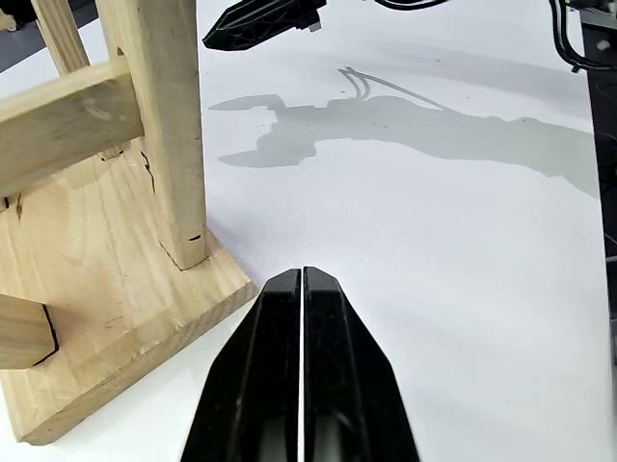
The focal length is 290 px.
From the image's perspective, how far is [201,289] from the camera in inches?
7.08

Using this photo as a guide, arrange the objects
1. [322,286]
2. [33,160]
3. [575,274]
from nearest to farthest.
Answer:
[322,286], [33,160], [575,274]

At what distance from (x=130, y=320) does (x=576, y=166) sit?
37.9 centimetres

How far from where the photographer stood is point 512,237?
0.23 meters

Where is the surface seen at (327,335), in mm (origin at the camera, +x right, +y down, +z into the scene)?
(4, 19, 67)

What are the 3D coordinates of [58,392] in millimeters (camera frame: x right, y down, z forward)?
(-129, 73, 150)

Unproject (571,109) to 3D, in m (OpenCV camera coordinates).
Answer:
(0.280, -0.153, 0.309)

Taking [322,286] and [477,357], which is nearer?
[322,286]

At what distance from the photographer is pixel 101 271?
0.613ft

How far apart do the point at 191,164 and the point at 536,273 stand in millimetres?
236

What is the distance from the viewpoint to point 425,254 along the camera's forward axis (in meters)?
0.22

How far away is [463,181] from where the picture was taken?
0.26 m

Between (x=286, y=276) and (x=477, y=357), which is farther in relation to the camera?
(x=477, y=357)

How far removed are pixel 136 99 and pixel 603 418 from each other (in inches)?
11.11

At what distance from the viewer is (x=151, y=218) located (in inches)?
8.23

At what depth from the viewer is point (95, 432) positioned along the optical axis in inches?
6.39

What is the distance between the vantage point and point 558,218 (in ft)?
0.78

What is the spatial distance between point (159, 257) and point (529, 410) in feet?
0.79

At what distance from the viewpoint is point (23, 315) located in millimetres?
152

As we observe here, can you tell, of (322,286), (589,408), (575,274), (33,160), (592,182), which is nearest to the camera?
(322,286)

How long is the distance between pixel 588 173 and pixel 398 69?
228 millimetres

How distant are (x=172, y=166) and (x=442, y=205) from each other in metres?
0.21

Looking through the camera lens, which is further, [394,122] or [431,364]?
[394,122]
